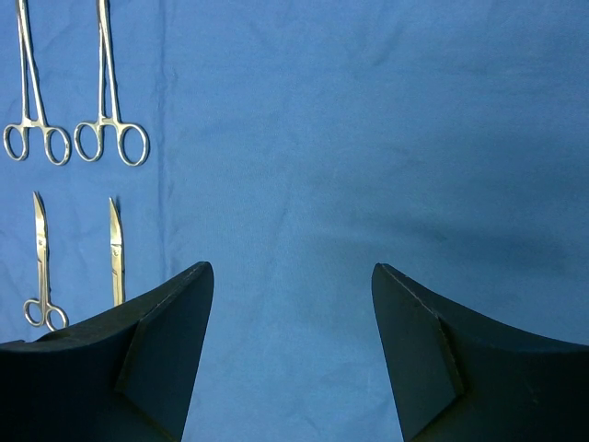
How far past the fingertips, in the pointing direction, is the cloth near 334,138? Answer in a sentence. The forward distance from the fingertips along the tool axis to the cloth near 334,138 is 9.5 cm.
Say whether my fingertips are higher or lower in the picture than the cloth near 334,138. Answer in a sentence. The fingertips are lower in the picture.
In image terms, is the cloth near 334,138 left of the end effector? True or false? false
